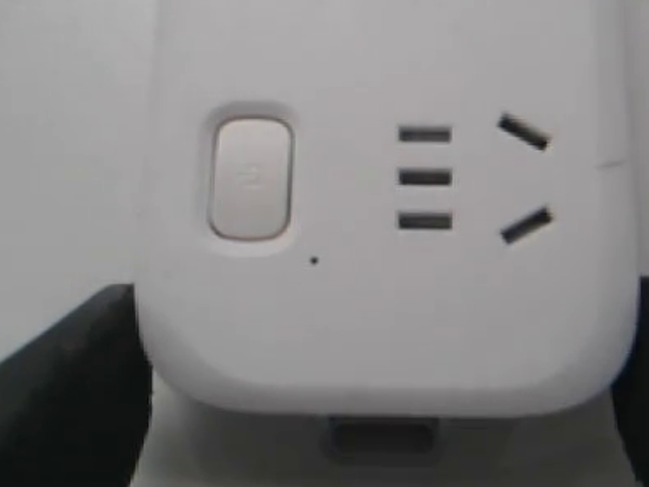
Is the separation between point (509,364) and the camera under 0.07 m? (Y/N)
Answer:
N
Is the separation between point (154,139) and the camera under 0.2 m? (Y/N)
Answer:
Y
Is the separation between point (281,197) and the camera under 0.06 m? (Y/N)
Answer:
N
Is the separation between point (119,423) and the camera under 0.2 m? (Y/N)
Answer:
Y
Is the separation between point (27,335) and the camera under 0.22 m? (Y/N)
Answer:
Y
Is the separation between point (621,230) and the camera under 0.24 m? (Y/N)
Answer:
Y
